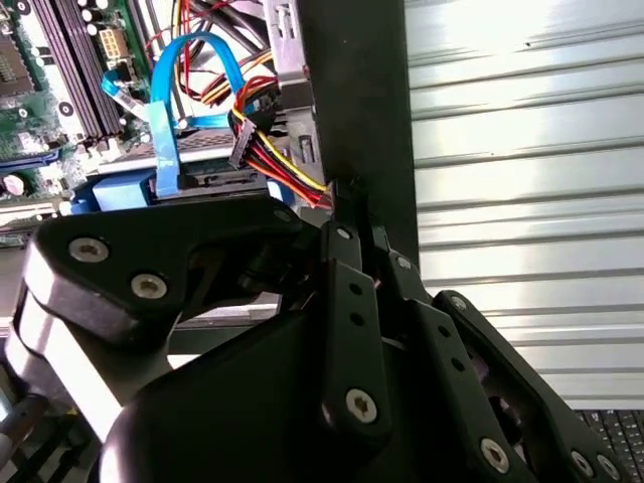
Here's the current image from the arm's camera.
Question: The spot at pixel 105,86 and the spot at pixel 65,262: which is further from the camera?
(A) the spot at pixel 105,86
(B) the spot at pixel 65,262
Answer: A

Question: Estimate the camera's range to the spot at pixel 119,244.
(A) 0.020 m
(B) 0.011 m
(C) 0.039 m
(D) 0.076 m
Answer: D

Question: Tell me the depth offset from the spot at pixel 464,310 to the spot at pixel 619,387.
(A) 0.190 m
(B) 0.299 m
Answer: B

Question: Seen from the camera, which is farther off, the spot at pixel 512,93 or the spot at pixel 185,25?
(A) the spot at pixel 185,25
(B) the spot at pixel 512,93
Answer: B

